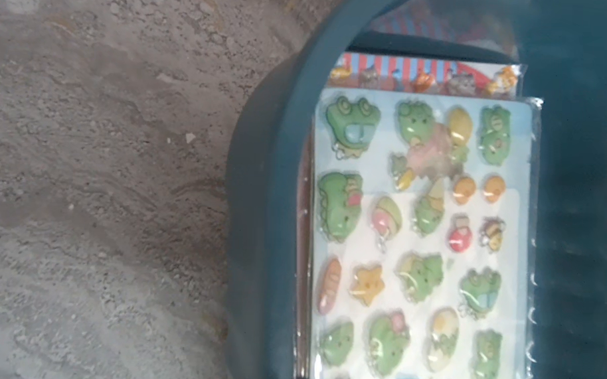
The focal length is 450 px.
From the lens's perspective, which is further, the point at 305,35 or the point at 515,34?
the point at 305,35

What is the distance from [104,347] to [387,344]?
0.095 metres

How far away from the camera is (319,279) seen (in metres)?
0.136

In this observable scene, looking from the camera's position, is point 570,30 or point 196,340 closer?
point 570,30

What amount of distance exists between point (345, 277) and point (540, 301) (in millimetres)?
88

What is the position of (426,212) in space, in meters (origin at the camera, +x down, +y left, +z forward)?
(0.006, -0.040, 0.151)

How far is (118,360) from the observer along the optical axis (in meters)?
0.156

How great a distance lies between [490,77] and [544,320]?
0.089 m

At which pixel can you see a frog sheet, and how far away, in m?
(420, 264), 0.152 m

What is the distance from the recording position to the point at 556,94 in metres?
0.165

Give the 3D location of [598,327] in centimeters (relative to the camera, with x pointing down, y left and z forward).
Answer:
(4.4, -10.2, 16.8)

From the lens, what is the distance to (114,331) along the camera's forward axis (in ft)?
0.508

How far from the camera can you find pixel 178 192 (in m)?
0.159

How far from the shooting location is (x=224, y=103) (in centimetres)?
16.2

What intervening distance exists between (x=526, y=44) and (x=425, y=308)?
0.286 ft

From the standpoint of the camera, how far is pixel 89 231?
150 mm

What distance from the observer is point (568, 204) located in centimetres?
17.2
